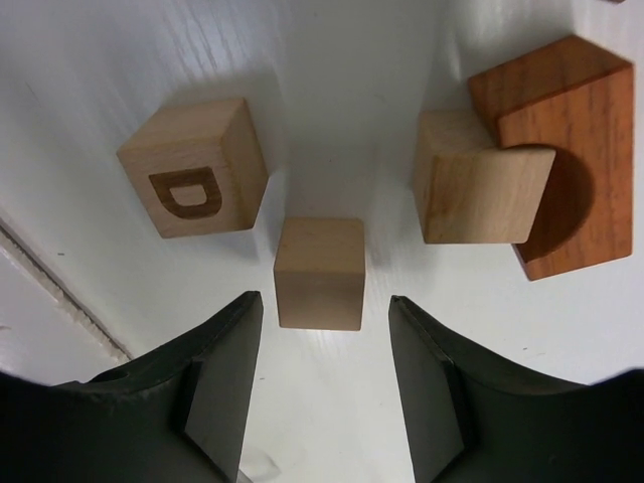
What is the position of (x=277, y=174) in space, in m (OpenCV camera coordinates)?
(-0.018, -0.025, 0.137)

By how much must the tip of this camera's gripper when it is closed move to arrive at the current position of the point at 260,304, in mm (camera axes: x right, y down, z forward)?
(-23, 0, 0)

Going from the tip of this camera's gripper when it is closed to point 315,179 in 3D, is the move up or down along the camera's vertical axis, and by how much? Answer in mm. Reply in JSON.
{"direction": "up", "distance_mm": 45}

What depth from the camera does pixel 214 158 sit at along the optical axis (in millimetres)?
102

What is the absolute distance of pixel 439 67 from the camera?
4.43 inches

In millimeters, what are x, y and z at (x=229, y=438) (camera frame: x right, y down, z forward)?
(-27, 51, 105)

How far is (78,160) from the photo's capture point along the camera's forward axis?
5.35 inches

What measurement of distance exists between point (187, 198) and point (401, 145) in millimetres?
68

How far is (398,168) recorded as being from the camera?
0.13m

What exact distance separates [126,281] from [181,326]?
0.04 metres

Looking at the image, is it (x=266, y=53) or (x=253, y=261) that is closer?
(x=266, y=53)

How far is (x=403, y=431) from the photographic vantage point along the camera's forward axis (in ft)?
0.83

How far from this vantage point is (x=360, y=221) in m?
0.15

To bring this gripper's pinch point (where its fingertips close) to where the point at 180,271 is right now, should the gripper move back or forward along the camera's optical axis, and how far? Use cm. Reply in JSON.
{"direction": "forward", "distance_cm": 2.0}

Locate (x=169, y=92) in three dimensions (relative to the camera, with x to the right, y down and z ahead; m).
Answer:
(-0.049, -0.047, 0.120)

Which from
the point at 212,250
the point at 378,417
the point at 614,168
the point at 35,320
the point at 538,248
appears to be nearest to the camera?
the point at 614,168

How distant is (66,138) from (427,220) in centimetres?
12.0

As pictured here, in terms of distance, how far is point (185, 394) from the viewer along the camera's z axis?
74 millimetres

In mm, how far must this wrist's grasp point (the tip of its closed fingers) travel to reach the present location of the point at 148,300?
86

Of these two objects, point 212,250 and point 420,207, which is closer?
point 420,207

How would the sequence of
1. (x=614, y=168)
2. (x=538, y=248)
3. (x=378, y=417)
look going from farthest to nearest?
(x=378, y=417) > (x=538, y=248) > (x=614, y=168)

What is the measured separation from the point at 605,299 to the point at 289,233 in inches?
5.48

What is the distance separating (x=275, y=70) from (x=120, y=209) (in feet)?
0.27

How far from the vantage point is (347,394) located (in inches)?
8.93

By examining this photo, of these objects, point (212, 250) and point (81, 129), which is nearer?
point (81, 129)

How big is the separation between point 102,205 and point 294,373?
12.7cm

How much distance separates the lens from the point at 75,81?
0.12 meters
